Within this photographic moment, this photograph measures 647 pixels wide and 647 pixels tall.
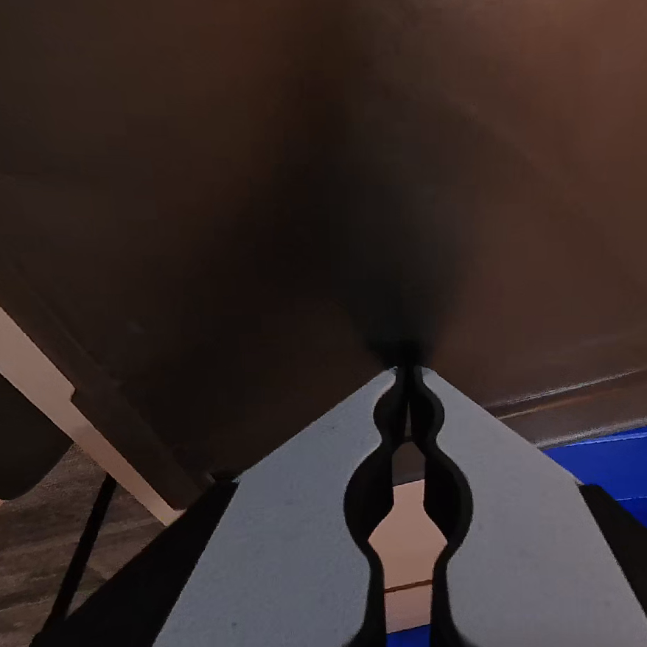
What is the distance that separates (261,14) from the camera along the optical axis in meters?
0.112

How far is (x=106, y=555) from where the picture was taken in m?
1.832

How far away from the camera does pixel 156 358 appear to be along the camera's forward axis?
0.511 ft

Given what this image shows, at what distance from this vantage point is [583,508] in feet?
0.266

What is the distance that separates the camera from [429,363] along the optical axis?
0.151 m

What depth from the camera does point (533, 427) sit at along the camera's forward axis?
163mm

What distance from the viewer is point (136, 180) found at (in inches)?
5.14
